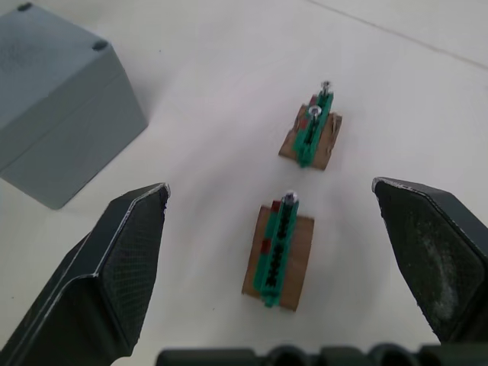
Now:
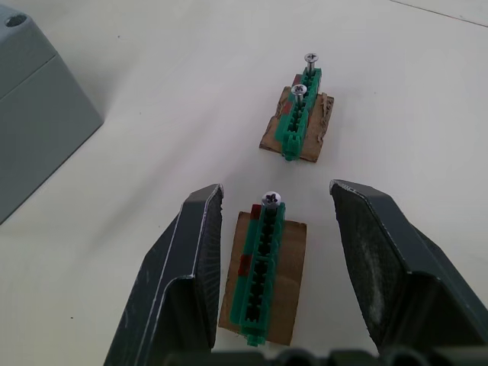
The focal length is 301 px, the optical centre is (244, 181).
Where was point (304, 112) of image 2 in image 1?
[318, 129]
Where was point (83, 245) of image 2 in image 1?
hidden
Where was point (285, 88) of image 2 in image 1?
[302, 105]
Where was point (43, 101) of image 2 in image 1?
[108, 107]
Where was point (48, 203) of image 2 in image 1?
[104, 189]
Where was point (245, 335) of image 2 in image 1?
[264, 297]
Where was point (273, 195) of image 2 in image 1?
[291, 194]
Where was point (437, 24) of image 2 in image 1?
[436, 57]
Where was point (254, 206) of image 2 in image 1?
[274, 202]
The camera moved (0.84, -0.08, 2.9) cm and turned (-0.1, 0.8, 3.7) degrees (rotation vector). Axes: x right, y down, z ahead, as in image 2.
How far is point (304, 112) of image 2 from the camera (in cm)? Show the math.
In image 1: (318, 129)
Lens distortion: small
Corrected for the turn = (318, 129) rotated by (0.1, -0.8, -3.7) degrees = (310, 124)
Shift in y = 124 − 112 = 12 px
Pixels from centre = 124 − 181 = -57 px
Depth = (focal length × move down − pixels from centre × move ahead) / shift = (301 × (-0.08) − (-57) × 2.9) / 12 = (-24.08 − (-165.3)) / 12 = 141.22 / 12 = 11.8 cm
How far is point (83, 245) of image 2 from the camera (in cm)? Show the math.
In image 1: hidden, so can't triangulate
Depth by eye ≈ 11.6 cm
